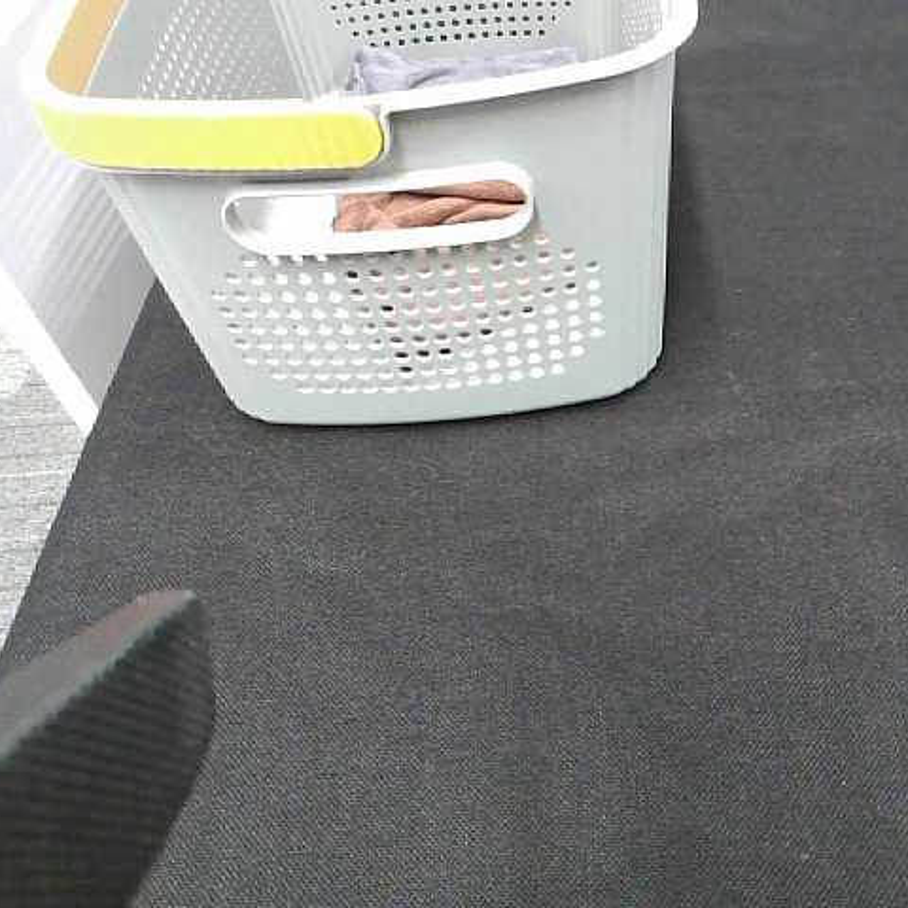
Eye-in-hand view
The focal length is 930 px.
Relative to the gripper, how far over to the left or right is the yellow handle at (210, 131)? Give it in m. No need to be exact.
left 0.12 m
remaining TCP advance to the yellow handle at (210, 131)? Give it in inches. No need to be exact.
9 in
